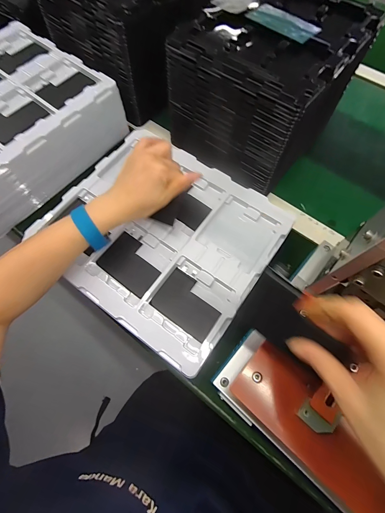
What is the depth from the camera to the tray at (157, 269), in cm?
40.4
